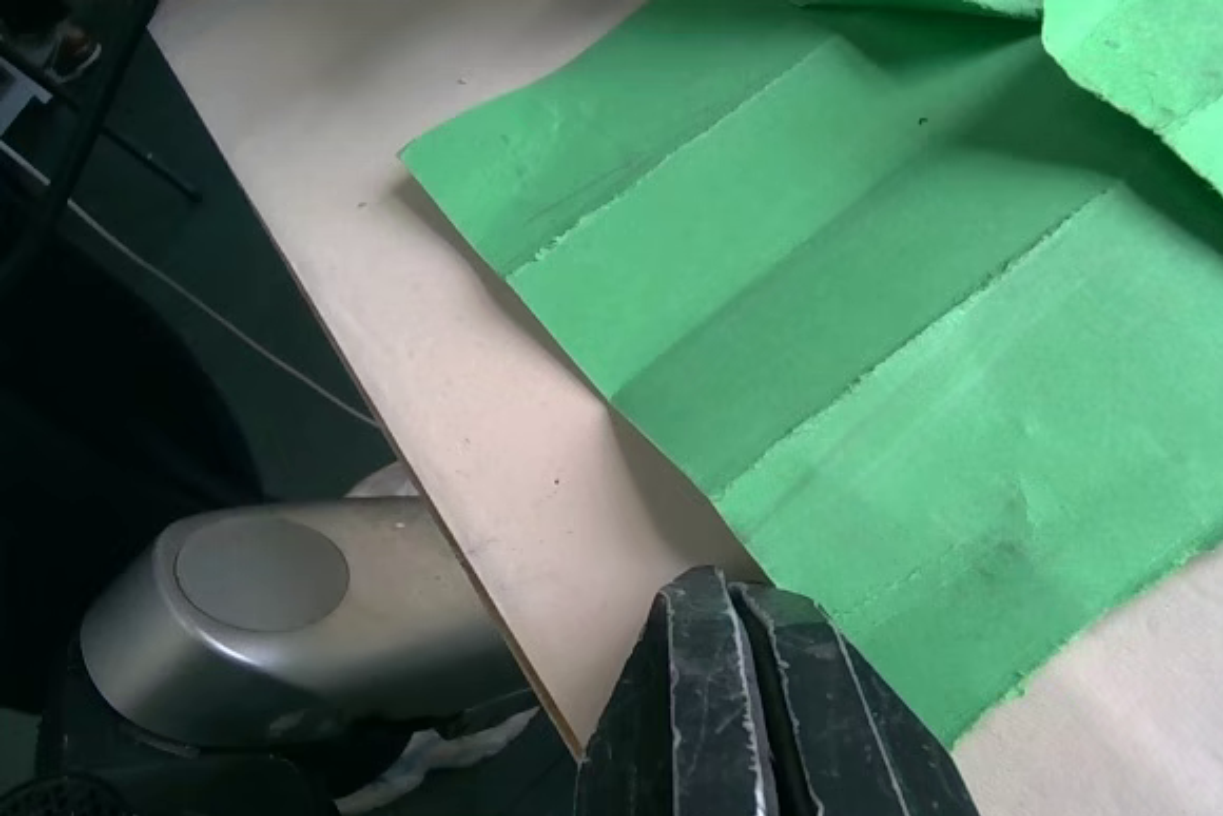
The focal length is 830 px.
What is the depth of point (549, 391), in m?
0.126
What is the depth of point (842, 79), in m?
0.135
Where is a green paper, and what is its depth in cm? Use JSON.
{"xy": [962, 348], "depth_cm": 10.4}
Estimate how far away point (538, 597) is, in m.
0.112
